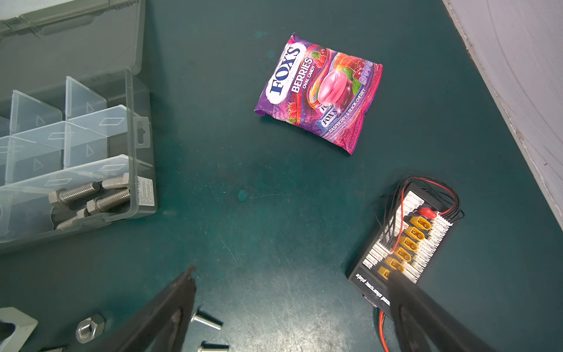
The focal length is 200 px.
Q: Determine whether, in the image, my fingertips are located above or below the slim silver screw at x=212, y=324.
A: above
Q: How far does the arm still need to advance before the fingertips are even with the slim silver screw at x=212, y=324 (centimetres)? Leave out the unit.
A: 7.5
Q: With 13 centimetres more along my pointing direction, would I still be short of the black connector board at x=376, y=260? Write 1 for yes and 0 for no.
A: 0
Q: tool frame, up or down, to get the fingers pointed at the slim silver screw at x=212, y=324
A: down
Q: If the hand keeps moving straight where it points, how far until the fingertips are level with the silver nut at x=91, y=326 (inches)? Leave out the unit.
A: 2.9
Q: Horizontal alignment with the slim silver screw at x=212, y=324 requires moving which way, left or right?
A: left
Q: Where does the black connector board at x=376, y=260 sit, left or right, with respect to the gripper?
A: right
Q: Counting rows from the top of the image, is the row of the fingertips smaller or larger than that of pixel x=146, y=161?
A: larger
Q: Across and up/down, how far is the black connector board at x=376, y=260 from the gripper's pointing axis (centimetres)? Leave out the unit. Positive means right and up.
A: (10.2, -10.6)
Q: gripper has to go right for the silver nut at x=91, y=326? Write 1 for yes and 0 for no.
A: 0
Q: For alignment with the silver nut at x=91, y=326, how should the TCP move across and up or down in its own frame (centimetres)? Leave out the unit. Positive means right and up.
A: (-23.9, -17.7)
